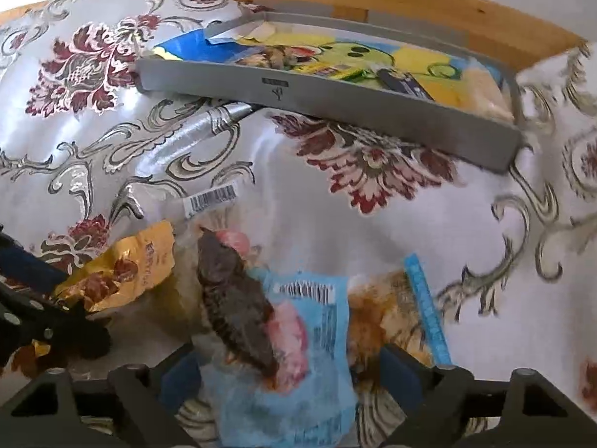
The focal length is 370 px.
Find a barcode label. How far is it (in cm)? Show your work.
Pixel: (323, 294)
Edge pixels: (275, 286), (335, 296)
Size in the image = √((335 − 275)² + (296 − 286)²) = 61 px
Actual size ≈ 2.9 cm
Distance = focal length × actual size ÷ size in the image = 370 × 2.9 ÷ 61 = 17.6 cm
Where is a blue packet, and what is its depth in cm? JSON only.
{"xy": [306, 408], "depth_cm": 13.7}
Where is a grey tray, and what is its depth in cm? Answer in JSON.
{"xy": [488, 144], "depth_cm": 21.4}
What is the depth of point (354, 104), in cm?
24.2
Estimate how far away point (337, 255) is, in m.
0.20
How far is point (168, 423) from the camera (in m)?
0.07
